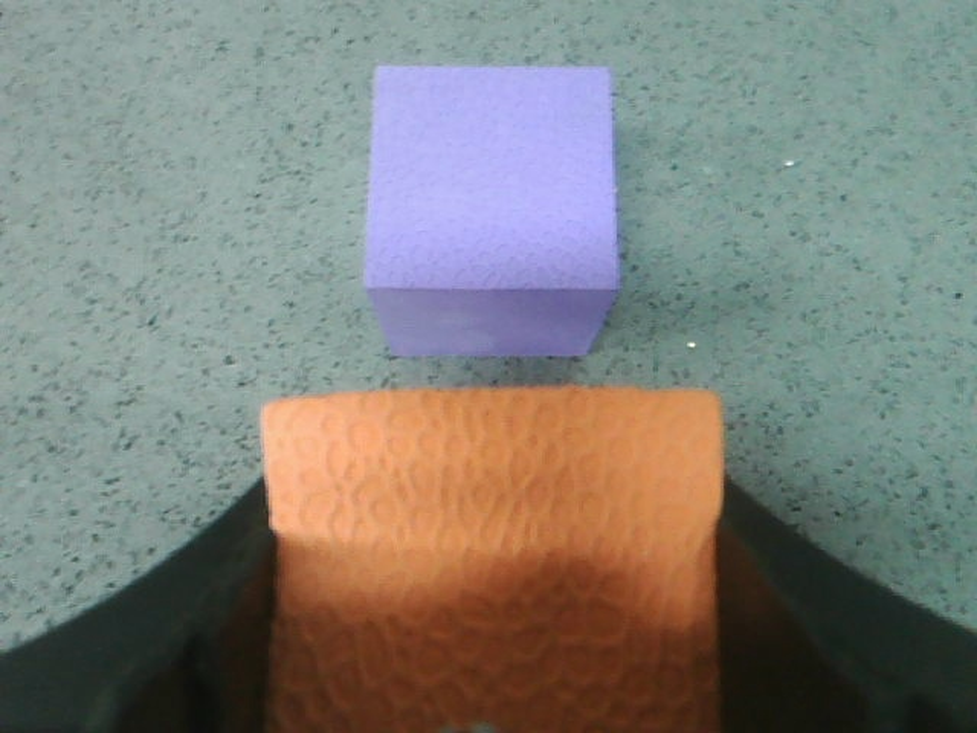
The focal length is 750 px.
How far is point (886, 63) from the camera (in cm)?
26.2
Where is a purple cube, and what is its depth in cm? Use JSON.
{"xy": [493, 217], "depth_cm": 17.9}
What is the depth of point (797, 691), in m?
0.074
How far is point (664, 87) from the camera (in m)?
0.259
